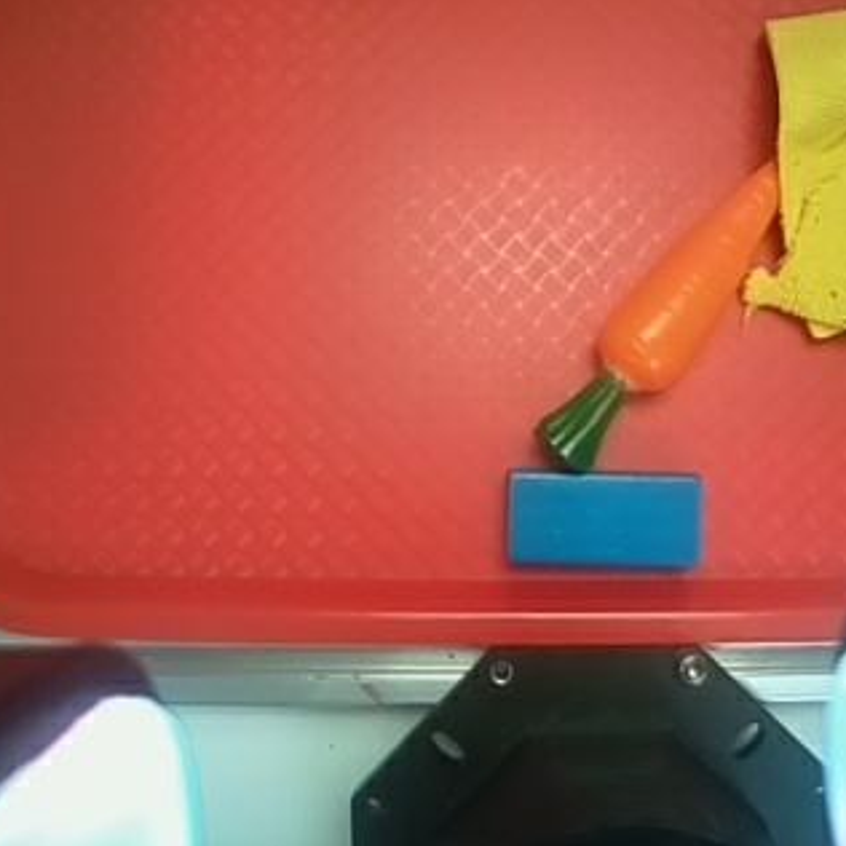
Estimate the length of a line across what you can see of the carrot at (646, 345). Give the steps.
Actual size ≈ 11.8 cm
Edges: (568, 463), (770, 160)
Size in the image = √((770 − 568)² + (463 − 160)²) = 364 px
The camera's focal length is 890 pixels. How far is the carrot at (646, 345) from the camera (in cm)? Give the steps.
Depth = focal length × actual size ÷ size in the image = 890 × 11.8 ÷ 364 = 28.9 cm
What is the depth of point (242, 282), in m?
0.291
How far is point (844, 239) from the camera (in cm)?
28.2
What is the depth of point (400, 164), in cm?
29.6
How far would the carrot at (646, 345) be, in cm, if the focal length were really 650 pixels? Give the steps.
Depth = focal length × actual size ÷ size in the image = 650 × 11.8 ÷ 364 = 21.1 cm
